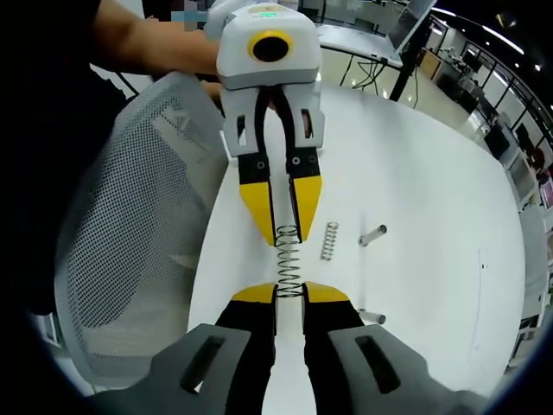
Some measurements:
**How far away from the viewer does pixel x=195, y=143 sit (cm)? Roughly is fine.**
26

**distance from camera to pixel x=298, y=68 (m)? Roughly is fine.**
0.10

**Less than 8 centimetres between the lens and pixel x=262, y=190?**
no

